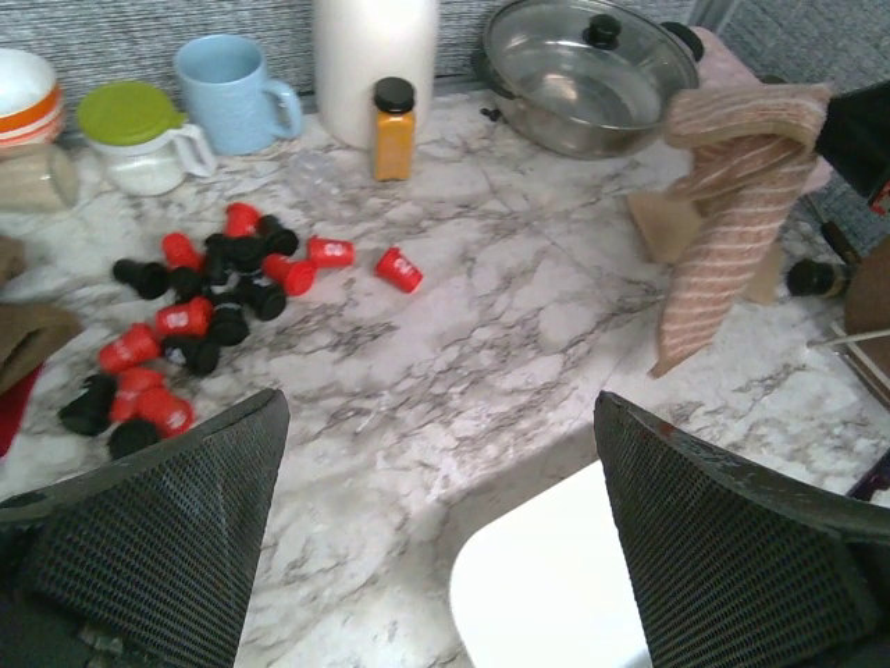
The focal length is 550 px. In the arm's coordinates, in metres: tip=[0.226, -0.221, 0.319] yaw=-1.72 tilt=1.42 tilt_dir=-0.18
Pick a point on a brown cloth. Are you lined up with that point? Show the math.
Brown cloth: pixel (35, 330)
Spot straight below the gripper: (376, 567)
Gap right in the image ≈ -0.284 m
Gap up in the image ≈ 0.165 m
Image right, in the arm's axes = (cos(yaw), sin(yaw)) = (cos(-1.72), sin(-1.72)) = (-0.149, -0.989)
Image up, in the arm's axes = (-sin(yaw), cos(yaw)) = (0.989, -0.149)
Move = gap right * image right + gap up * image up = -0.284 * (-0.149, -0.989) + 0.165 * (0.989, -0.149) = (0.206, 0.256) m
New position = tip + move = (0.226, -0.221) + (0.206, 0.256) = (0.432, 0.035) m
Distance to move = sqrt(0.206^2 + 0.256^2) = 0.329 m
Lined up (within 0.02 m)? 0.329 >= 0.02, so no
